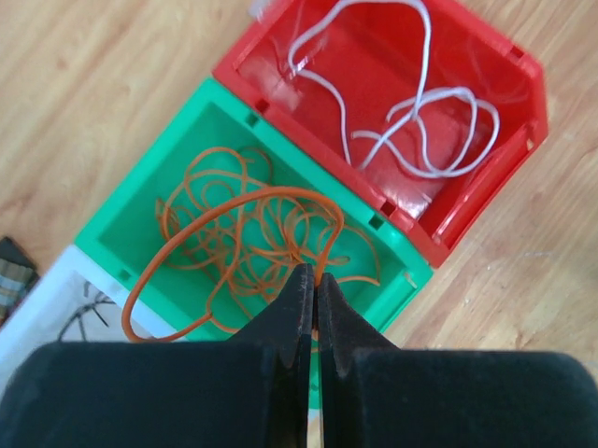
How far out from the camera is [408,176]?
29.0 cm

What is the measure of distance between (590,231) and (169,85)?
333mm

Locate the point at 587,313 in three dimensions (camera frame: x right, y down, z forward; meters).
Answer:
(0.216, 0.067, 0.288)

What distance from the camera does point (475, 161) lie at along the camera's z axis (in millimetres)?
259

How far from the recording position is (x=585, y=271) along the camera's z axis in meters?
0.288

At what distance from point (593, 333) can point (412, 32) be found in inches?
10.03

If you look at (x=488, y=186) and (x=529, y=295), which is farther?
(x=529, y=295)

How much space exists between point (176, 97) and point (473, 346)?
290 millimetres

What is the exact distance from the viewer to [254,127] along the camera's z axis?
22.4 cm

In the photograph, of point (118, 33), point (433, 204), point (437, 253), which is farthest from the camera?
point (118, 33)

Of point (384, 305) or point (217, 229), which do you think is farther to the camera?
point (217, 229)

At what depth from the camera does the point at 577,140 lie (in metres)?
0.289

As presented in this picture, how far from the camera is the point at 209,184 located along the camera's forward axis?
0.296 meters

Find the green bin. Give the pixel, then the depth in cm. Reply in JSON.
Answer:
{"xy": [128, 217], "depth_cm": 23.6}

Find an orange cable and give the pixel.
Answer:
(224, 210)

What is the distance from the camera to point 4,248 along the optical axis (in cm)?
30.7

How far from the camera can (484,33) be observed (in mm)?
217

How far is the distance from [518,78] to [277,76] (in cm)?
15.2

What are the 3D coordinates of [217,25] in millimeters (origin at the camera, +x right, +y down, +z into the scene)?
(-61, -148, 305)
